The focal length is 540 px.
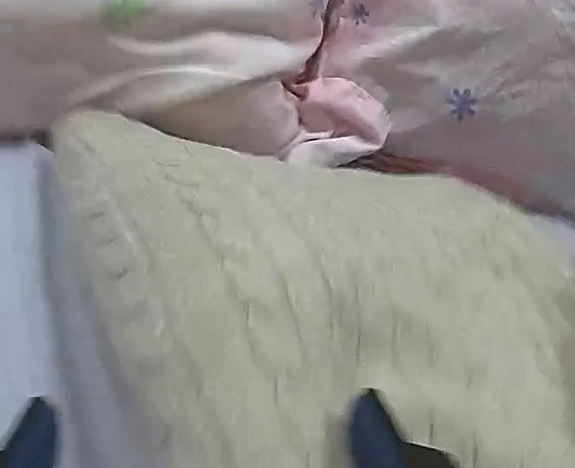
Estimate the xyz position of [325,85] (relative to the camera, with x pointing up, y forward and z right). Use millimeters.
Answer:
(95, 335, 26)

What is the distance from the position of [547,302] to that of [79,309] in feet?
0.58

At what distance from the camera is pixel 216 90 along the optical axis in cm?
26.3

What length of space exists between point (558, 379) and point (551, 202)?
351mm

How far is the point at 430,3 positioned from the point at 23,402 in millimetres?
341

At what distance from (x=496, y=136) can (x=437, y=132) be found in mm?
56

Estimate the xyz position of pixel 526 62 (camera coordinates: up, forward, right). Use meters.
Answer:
(0.134, 0.375, 0.189)

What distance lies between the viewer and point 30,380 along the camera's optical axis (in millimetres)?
150

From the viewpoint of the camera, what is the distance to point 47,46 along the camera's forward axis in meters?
0.22

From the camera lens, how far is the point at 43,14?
0.21 m

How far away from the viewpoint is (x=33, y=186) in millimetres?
220

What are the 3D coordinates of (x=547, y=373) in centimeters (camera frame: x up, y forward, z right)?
(-4.5, 16.4, 9.0)

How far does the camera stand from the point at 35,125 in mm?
240

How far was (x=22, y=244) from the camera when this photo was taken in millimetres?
192

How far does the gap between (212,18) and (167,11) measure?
0.03 m

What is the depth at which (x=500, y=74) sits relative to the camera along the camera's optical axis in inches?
14.77

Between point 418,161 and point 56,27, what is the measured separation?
277 millimetres

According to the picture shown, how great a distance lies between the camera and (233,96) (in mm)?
272
